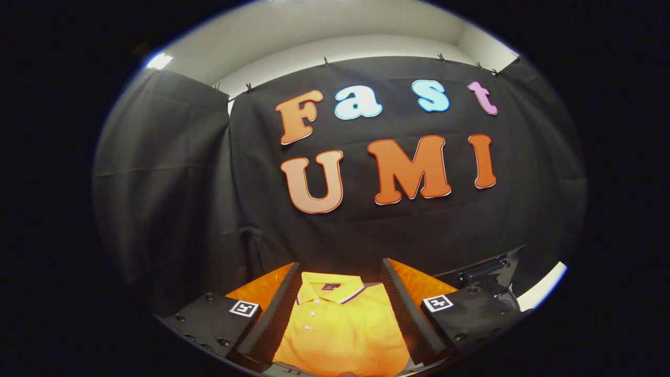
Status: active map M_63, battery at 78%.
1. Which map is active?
M_63
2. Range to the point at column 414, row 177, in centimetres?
74.1 centimeters
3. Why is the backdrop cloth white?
It isn't white; it's black.
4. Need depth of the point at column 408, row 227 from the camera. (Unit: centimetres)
77.2 centimeters
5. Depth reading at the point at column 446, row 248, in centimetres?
73.1 centimeters
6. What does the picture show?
A fisheye view shows a gripper's two jaws on either side of a folded yellow polo shirt, with colorful letters reading "Fast UMI" on a black cloth backdrop.
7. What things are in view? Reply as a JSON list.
["yellow polo shirt", "gripper jaws", "square black-and-white markers", "black cloth backdrop", "colorful letters", "clips", "ceiling light"]
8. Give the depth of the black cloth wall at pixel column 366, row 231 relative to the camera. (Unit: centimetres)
82.4 centimeters
